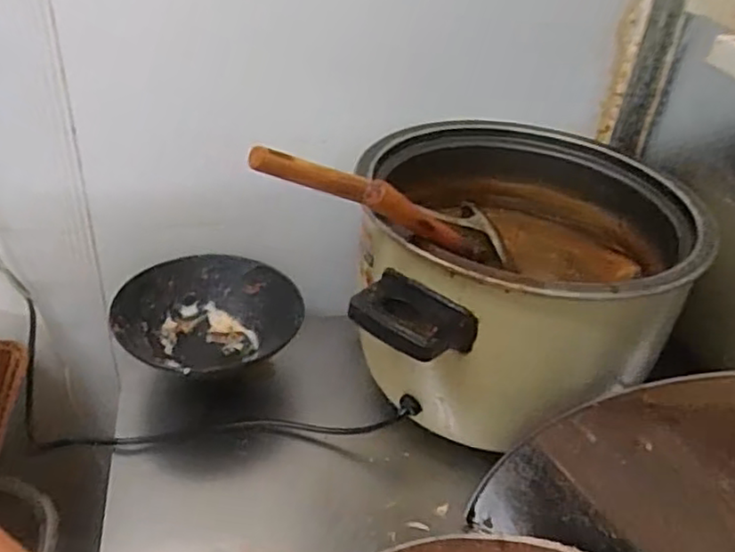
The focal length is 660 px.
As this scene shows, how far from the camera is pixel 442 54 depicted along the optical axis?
30.38 inches

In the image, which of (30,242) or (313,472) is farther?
(30,242)

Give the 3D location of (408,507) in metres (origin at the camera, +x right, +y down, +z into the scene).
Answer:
(0.038, 0.211, 0.599)

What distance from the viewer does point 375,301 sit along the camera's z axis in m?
0.539

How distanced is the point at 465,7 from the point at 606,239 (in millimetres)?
291

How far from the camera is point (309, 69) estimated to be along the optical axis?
0.800 meters

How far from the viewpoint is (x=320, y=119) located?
85.8 cm

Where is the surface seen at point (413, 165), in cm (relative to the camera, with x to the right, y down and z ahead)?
(5.2, -12.6, 75.0)

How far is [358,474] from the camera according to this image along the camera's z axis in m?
0.631

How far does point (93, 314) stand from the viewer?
2.607 ft

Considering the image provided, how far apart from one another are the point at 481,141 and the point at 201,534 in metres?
0.490

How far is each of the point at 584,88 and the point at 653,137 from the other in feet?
0.313

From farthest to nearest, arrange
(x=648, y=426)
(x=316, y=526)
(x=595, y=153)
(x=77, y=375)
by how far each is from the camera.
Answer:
1. (x=77, y=375)
2. (x=595, y=153)
3. (x=316, y=526)
4. (x=648, y=426)

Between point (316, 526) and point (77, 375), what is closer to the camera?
point (316, 526)

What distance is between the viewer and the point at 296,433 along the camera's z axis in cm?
66.2

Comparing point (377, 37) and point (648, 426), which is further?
point (377, 37)

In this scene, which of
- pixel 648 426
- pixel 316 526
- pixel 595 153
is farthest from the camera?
pixel 595 153

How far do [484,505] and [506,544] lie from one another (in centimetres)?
8.0

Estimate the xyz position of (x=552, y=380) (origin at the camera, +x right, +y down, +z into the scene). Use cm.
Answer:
(15.4, 8.7, 55.2)

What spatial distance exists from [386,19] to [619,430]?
49.7 cm

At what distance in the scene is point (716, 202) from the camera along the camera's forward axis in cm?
64.4

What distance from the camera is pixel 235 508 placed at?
0.607 m

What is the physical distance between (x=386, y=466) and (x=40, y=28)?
0.522m
